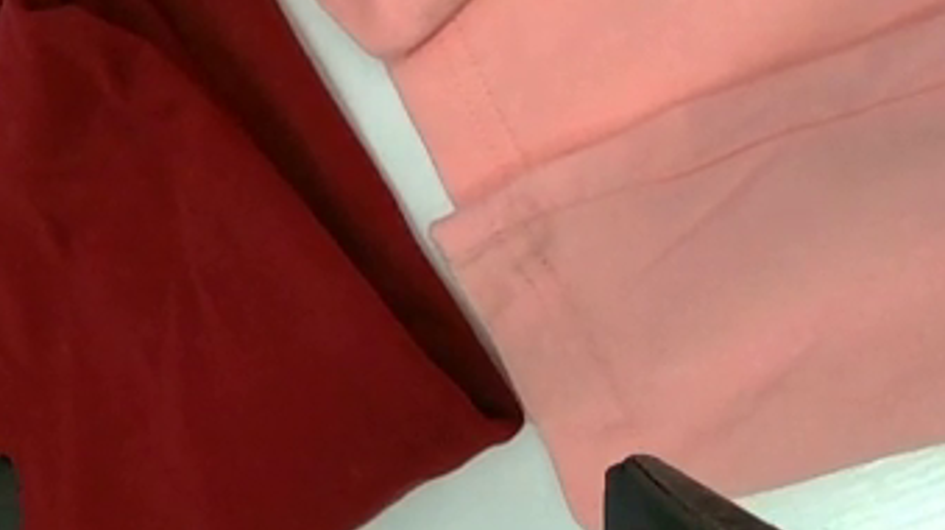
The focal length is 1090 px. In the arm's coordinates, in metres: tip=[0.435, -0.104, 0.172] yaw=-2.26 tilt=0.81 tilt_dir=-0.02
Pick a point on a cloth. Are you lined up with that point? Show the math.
Cloth: pixel (93, 241)
Going straight down, the gripper lands at: (646, 262)
Gap right in the picture ≈ -0.170 m
Gap up in the picture ≈ -0.009 m
Picture right, in the arm's axes = (cos(yaw), sin(yaw)) = (cos(-2.26), sin(-2.26)) = (-0.636, -0.772)
Picture up, in the arm's axes = (-sin(yaw), cos(yaw)) = (0.772, -0.636)
Move = gap right · picture right + gap up · picture up = -0.170 · (-0.636, -0.772) + (-0.009) · (0.772, -0.636) = (0.101, 0.137) m
Target = tip + move = (0.435, -0.104) + (0.101, 0.137) = (0.536, 0.033) m
Length of the move = √(0.101² + 0.137²) = 0.170 m
Lined up (within 0.02 m)? 0.170 ≥ 0.02, so no
